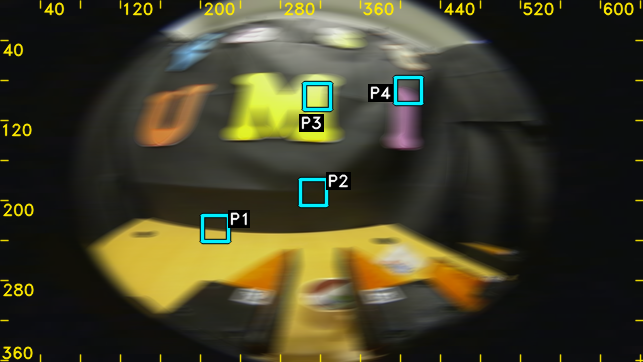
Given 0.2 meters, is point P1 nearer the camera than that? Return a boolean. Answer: false
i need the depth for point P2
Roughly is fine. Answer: In camera coordinates, point P2 has a depth of 0.53 meters.
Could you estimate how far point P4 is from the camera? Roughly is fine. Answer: Point P4 appears at a camera distance of 0.53 meters.
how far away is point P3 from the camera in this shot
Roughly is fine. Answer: Relative to the camera, point P3 sits at a depth of 0.47 meters.
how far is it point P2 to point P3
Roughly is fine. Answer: The distance separating point P2 and point P3 is roughly 0.38 meters.
